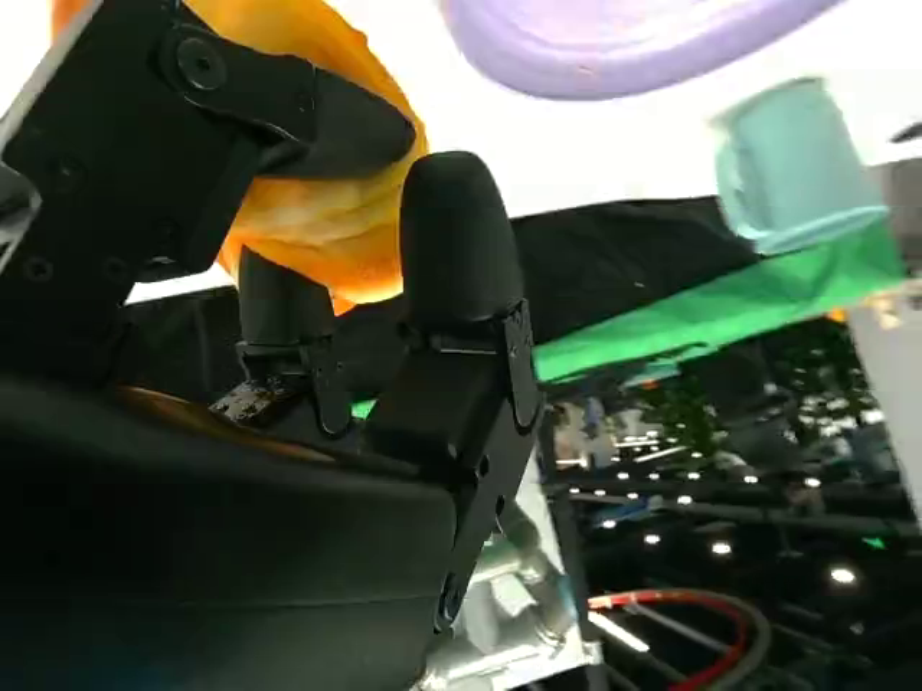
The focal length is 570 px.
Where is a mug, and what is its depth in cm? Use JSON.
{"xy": [795, 187], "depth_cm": 35.3}
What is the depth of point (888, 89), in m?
0.41
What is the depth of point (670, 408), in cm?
391.7
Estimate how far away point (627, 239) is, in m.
0.87
